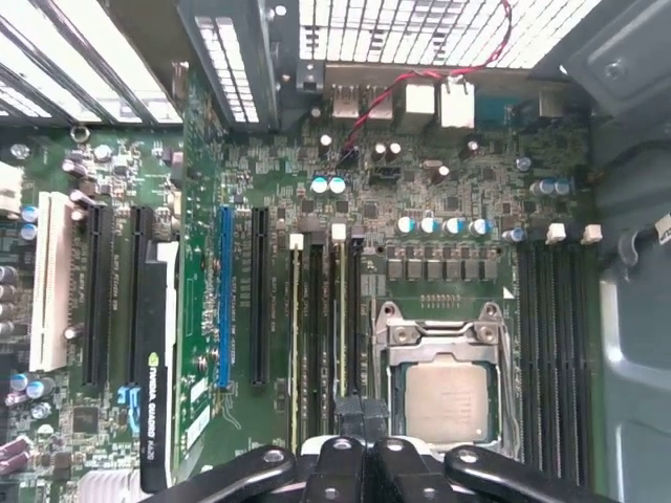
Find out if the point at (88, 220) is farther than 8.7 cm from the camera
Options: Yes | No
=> Yes
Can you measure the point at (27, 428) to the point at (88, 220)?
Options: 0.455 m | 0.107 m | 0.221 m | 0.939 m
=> 0.107 m
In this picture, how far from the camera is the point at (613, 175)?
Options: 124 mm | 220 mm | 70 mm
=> 220 mm
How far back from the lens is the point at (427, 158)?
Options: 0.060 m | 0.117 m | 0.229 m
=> 0.229 m
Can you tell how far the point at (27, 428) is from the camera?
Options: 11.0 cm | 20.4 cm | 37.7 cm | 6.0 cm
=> 20.4 cm
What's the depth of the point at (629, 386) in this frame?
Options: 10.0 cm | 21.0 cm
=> 21.0 cm
